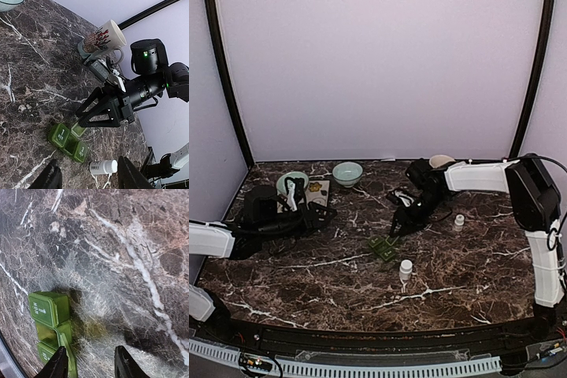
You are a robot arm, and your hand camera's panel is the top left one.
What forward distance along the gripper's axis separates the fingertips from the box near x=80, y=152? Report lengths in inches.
~5.1 inches
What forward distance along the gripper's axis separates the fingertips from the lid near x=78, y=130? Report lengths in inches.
~6.4 inches
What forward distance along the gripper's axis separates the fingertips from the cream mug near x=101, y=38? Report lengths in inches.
~14.5 inches
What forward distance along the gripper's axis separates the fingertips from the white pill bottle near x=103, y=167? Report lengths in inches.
~4.8 inches
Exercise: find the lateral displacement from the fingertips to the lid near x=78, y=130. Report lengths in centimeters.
Left: 2.0 centimeters
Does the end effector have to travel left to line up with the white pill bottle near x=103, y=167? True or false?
False
